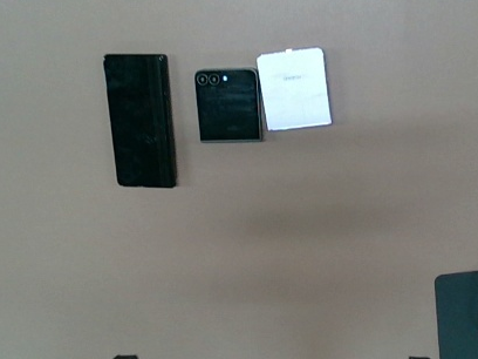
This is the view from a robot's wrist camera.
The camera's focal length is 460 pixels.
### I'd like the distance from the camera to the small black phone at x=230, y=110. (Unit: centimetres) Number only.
51.9

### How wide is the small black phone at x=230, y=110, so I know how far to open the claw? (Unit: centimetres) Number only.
7.1

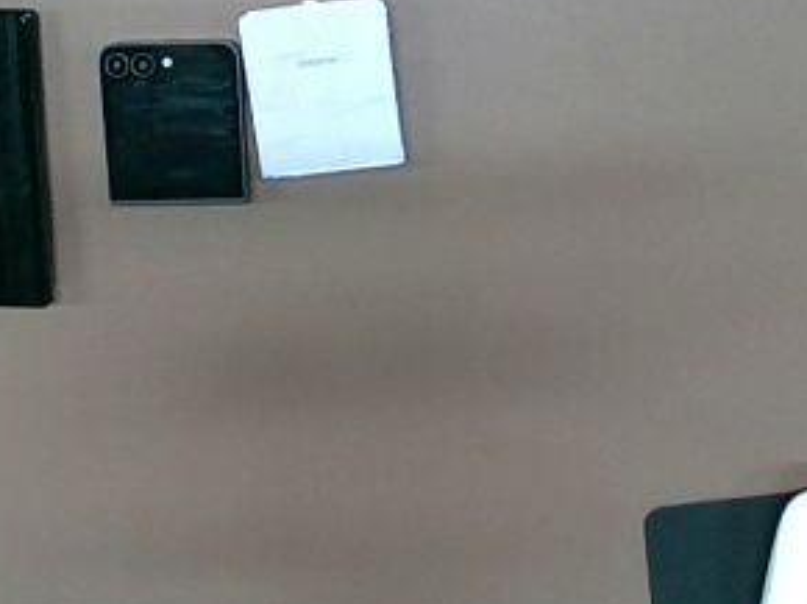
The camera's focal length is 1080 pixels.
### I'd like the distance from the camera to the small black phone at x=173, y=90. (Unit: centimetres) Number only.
54.6

